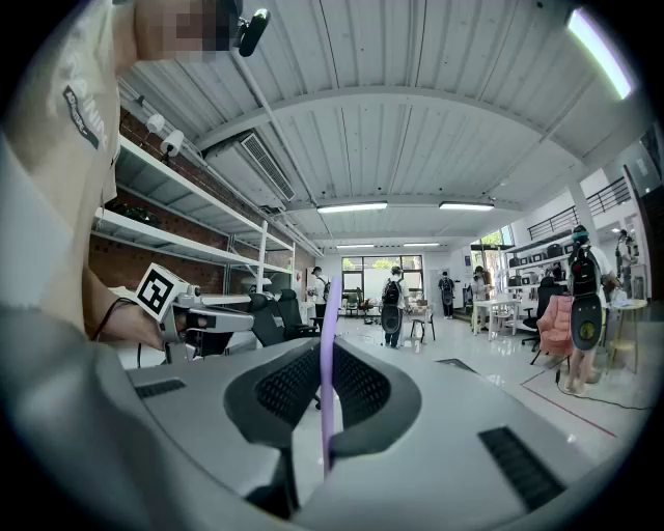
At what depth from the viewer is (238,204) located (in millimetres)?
2191

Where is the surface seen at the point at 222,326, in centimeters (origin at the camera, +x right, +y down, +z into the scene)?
(-16.6, 9.7, 20.0)

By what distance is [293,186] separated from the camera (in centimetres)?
254.8

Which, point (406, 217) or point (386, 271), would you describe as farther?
point (386, 271)

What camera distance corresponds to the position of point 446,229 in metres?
4.05

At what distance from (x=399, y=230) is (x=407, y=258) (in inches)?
45.93

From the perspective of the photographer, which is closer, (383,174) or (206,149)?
(206,149)

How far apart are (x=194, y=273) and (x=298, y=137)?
2.02 meters

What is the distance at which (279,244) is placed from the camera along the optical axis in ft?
8.07

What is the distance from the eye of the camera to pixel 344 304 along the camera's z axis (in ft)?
17.07

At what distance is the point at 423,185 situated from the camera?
233.4cm

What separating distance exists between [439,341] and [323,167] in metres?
3.97

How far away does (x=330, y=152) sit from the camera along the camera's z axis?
1.84m

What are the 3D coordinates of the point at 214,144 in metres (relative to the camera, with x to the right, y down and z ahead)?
(-1.441, -1.450, 1.373)

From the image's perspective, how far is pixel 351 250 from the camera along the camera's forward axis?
17.353ft

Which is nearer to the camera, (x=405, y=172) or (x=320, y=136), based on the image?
(x=320, y=136)

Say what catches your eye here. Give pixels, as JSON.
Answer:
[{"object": "lilac straw", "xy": [329, 311]}]

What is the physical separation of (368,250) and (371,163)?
343.0 centimetres
